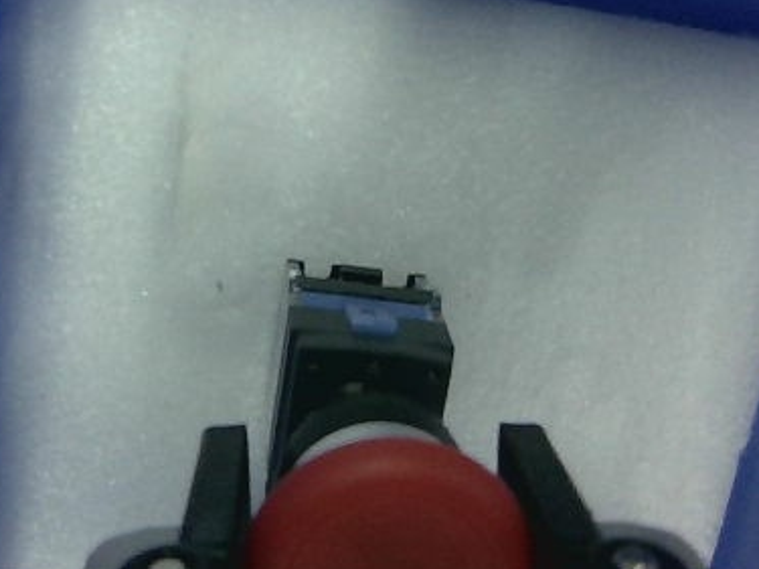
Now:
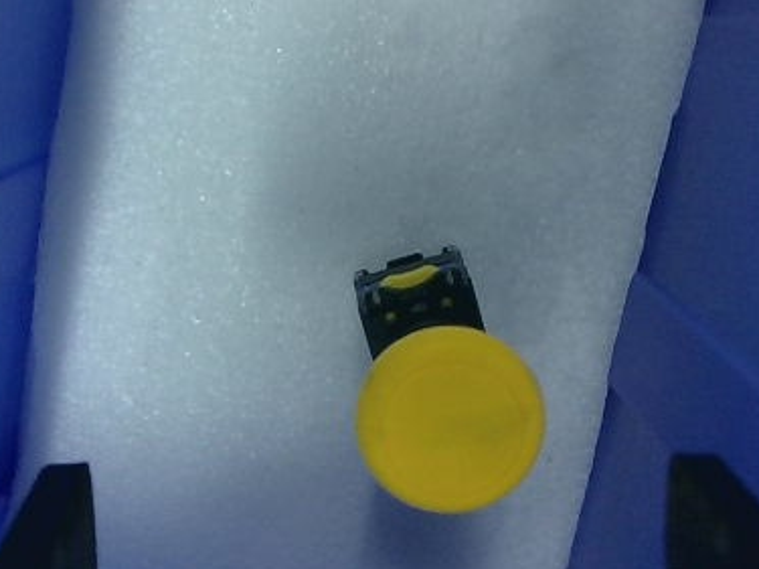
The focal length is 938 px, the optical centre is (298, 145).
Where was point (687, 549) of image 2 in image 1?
on the gripper
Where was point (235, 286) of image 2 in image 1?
out of view
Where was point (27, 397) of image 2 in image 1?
out of view
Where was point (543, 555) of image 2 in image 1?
out of view
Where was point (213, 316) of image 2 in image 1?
out of view
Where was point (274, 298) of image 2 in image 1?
out of view
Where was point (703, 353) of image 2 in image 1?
out of view
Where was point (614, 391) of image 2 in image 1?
out of view
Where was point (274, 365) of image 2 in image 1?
out of view
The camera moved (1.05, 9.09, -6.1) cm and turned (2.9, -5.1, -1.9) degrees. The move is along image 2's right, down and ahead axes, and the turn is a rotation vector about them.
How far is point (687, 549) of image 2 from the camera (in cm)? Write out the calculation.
Match in image 1: it moves with the camera, so can't triangulate
Estimated depth ≈ 13.7 cm
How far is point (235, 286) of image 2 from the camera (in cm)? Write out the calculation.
Match in image 1: out of view, so can't triangulate
Estimated depth ≈ 26.5 cm
